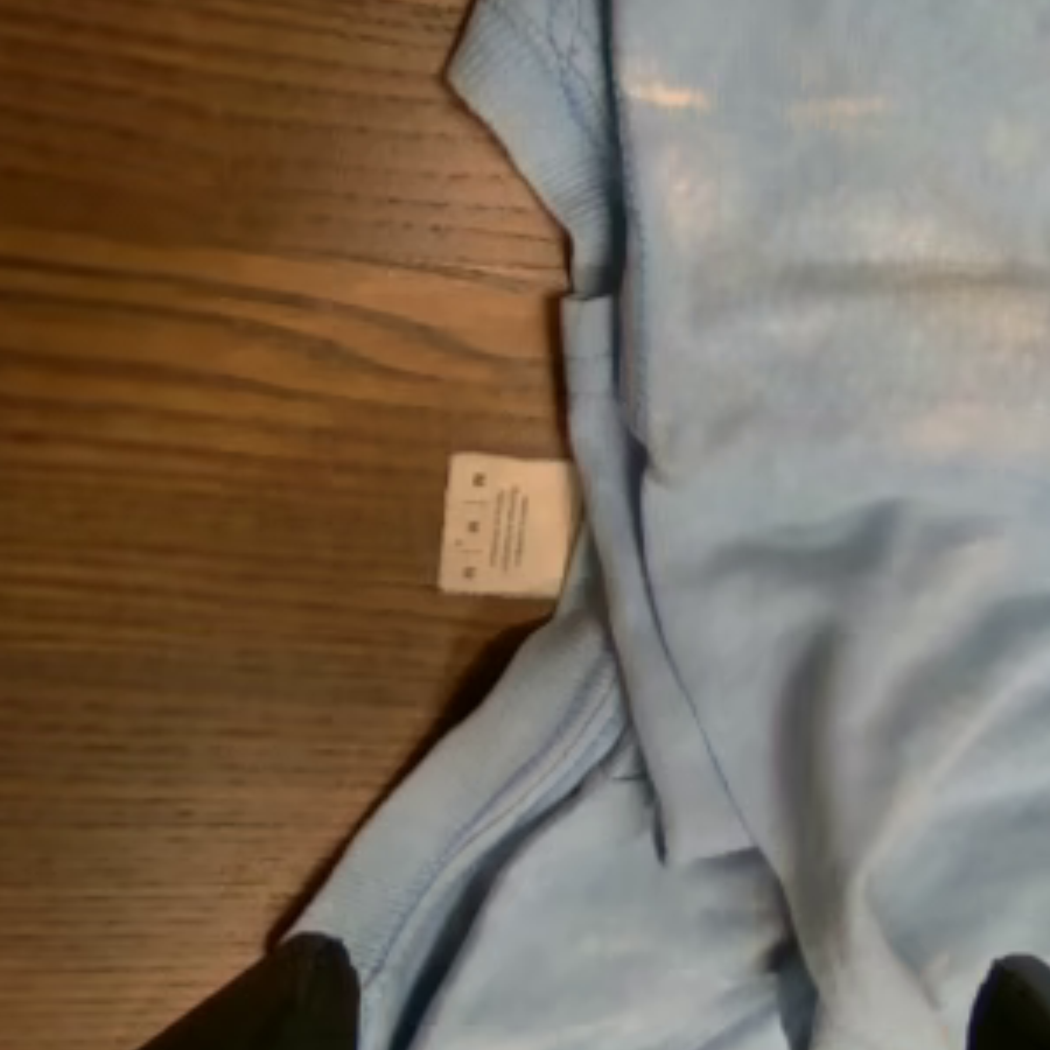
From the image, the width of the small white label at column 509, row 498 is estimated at 2.3 centimeters.
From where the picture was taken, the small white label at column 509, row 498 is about 20.5 centimeters away.
